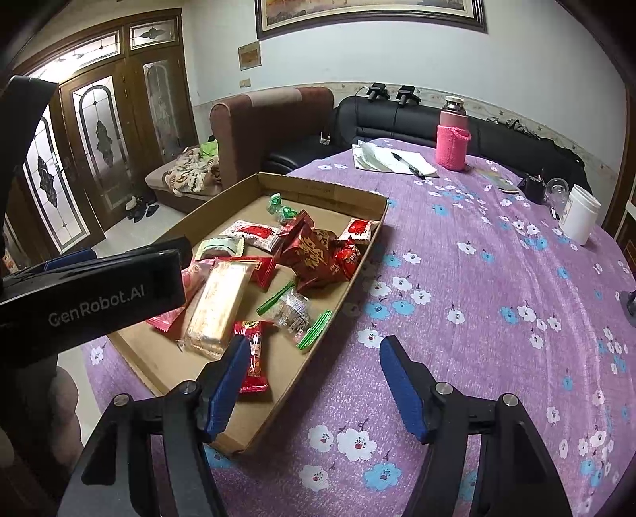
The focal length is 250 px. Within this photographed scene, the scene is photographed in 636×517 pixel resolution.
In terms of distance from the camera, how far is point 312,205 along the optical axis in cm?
33.9

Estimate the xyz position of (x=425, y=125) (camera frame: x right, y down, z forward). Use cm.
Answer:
(66.7, -89.3, 116.0)

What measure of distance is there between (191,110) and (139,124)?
2.473ft

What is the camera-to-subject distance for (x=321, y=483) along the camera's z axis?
0.360 feet

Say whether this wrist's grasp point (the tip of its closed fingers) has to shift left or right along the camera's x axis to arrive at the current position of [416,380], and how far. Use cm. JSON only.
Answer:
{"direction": "right", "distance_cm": 3.8}

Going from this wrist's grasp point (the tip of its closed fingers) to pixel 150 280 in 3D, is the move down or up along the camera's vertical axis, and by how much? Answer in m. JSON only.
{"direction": "up", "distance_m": 0.034}

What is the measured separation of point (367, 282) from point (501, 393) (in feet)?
0.55

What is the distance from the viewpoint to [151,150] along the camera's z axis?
2.17 m

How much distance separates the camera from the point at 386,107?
1.25 meters

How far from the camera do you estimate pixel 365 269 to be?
0.820 feet

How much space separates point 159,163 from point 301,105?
83.38 inches

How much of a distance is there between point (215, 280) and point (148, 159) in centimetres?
309.1

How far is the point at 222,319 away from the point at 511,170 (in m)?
1.60

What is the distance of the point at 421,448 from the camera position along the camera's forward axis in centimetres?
12.1

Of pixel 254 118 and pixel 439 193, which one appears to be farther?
pixel 254 118

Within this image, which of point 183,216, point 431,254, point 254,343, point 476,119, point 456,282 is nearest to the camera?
point 254,343

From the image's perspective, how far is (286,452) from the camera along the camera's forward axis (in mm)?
127

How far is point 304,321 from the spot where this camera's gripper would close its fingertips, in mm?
55

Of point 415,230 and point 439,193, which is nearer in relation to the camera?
point 415,230

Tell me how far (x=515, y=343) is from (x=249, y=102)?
4.682 ft

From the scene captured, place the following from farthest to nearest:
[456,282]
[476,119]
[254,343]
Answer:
[476,119]
[456,282]
[254,343]

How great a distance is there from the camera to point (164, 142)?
230.1 cm

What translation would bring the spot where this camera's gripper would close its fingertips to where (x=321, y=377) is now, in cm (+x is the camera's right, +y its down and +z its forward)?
(0.4, 3.9, 3.9)

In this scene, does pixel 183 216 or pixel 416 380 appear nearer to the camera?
pixel 416 380

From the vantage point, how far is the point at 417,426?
0.216ft

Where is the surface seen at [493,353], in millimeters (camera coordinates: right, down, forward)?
(159, 71, 165)

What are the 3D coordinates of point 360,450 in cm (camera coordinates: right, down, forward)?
(3.0, 11.5, 12.6)
